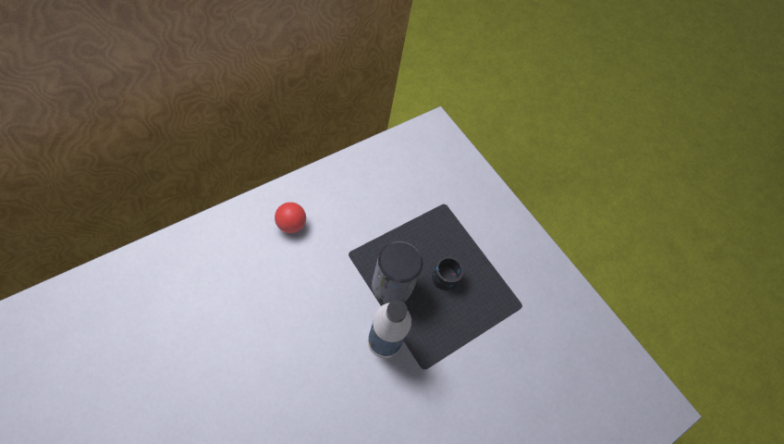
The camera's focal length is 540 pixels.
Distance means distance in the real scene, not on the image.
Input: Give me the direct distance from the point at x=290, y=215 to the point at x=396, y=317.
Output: roughly 29 cm
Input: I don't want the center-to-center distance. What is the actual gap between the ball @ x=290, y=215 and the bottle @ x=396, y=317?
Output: roughly 22 cm
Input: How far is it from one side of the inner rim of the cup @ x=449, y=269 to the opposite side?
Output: roughly 4 cm
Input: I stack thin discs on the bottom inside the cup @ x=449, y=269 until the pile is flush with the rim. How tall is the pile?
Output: roughly 3 cm
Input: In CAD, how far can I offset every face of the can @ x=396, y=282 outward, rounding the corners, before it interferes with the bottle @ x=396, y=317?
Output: roughly 4 cm
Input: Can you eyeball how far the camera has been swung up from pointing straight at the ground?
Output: roughly 30 deg
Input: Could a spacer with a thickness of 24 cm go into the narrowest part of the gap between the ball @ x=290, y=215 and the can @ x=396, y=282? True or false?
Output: false
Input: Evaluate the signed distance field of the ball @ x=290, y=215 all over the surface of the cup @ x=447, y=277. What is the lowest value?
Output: roughly 25 cm
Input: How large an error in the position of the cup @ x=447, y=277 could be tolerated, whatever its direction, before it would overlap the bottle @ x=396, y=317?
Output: roughly 11 cm
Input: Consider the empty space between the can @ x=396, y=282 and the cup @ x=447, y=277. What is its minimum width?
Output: roughly 4 cm
